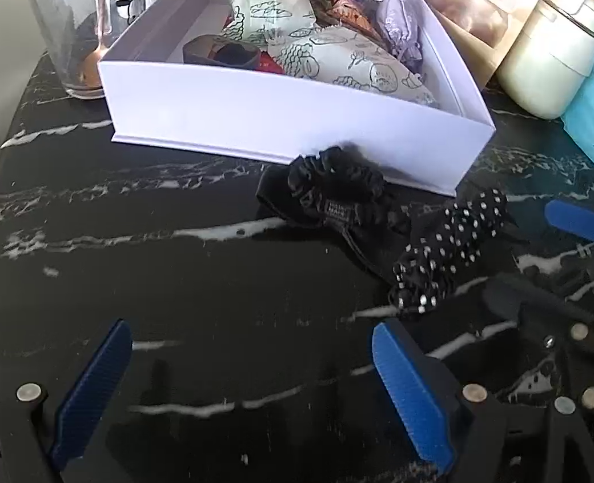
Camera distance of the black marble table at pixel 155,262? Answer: approx. 16.0 centimetres
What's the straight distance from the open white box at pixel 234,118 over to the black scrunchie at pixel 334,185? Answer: approx. 6.4 centimetres
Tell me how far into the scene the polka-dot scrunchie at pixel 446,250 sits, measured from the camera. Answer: approx. 16.2 centimetres
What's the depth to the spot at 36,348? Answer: approx. 12.6 centimetres
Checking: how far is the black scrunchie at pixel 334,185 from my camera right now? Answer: approx. 17.8 centimetres
